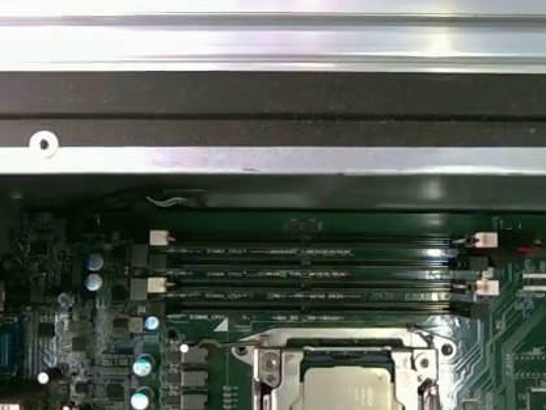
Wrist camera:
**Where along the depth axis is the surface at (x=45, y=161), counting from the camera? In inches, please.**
About 4 inches

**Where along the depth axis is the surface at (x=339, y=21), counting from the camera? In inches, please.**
About 11 inches

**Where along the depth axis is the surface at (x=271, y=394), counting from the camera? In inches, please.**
About 9 inches

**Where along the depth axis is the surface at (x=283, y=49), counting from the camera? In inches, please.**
About 11 inches

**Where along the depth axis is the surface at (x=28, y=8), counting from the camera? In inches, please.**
About 11 inches

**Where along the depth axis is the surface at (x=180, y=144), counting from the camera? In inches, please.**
About 4 inches

